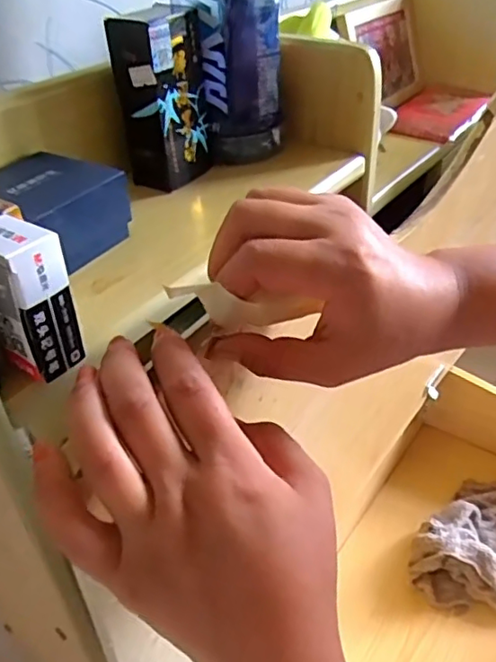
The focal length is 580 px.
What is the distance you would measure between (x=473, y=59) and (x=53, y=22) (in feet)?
2.031

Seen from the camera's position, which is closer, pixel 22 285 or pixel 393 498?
pixel 22 285

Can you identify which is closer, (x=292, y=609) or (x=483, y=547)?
(x=292, y=609)

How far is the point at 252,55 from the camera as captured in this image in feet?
1.418

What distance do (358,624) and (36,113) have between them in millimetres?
689

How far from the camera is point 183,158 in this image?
17.26 inches

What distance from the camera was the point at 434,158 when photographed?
636 mm

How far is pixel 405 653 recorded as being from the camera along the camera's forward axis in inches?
28.17

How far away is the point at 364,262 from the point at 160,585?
0.153 meters

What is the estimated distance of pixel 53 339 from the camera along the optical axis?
0.265 m

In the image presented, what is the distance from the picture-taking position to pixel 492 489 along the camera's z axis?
88.2 cm

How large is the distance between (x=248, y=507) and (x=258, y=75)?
1.146 feet

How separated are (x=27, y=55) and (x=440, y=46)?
60.7 cm

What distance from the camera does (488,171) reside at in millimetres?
625

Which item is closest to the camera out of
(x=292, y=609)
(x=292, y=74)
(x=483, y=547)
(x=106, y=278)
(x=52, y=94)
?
(x=292, y=609)

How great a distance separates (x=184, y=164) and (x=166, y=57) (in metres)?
0.078

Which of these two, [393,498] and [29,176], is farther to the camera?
[393,498]

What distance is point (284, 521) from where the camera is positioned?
225 mm

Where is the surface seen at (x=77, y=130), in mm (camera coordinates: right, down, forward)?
(-126, -148, 427)

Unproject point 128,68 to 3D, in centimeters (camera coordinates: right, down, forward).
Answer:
(-8.1, -17.9, 39.2)

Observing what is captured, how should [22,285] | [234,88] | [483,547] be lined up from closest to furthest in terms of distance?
[22,285]
[234,88]
[483,547]

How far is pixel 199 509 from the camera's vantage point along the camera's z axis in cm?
21.6

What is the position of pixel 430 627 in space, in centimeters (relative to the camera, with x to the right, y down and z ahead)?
(23.4, 38.0, 74.1)
